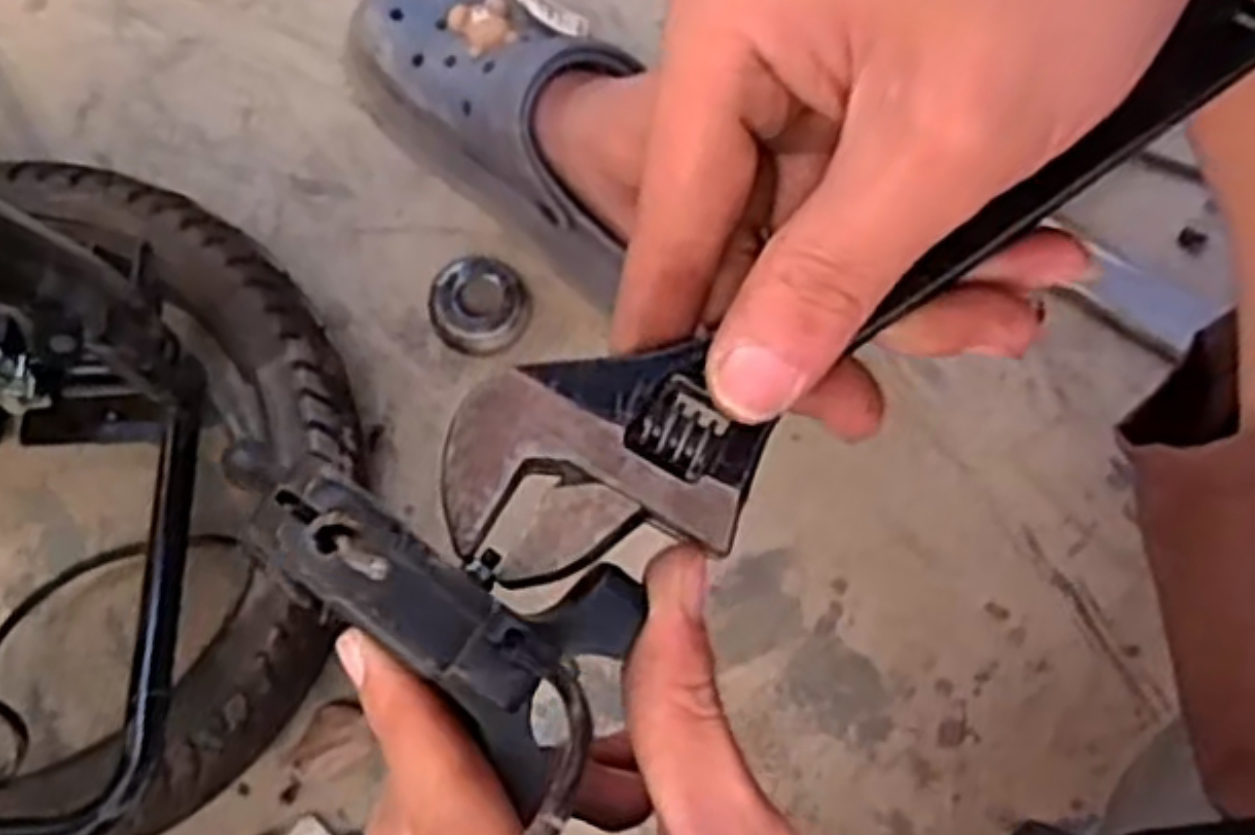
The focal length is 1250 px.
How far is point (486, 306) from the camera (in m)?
0.67
